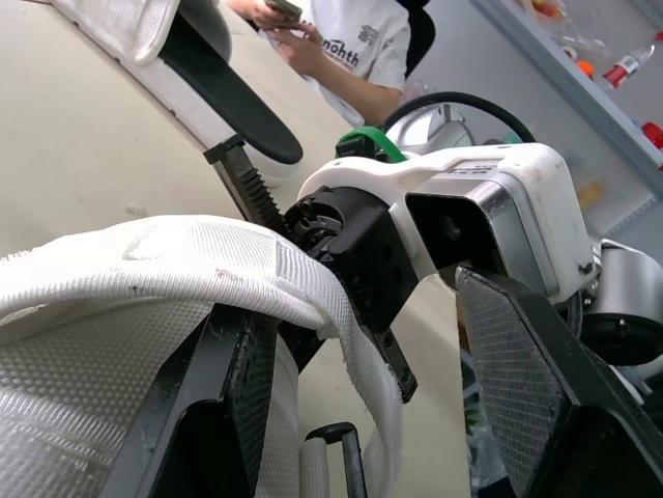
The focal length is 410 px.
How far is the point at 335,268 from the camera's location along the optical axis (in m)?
0.13

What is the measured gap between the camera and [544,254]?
0.11 metres

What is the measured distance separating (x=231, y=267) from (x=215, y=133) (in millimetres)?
220

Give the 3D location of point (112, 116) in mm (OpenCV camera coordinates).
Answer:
(-127, -78, 234)

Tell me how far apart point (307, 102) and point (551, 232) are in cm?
47.9

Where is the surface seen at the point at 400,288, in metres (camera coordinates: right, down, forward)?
(0.025, 0.014, 0.146)

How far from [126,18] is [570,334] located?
308mm

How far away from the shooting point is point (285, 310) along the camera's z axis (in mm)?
80

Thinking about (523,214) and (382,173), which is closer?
(523,214)

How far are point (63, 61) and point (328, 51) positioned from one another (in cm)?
85.0

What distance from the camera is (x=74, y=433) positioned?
0.07m

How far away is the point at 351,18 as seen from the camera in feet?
3.23

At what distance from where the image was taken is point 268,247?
0.09 meters

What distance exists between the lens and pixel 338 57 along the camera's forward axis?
98.9 centimetres

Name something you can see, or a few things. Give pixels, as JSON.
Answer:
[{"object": "strap", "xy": [208, 259]}]

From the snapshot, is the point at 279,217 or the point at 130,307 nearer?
the point at 130,307

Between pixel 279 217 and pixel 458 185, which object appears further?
pixel 279 217

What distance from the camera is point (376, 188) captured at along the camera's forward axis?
0.504ft
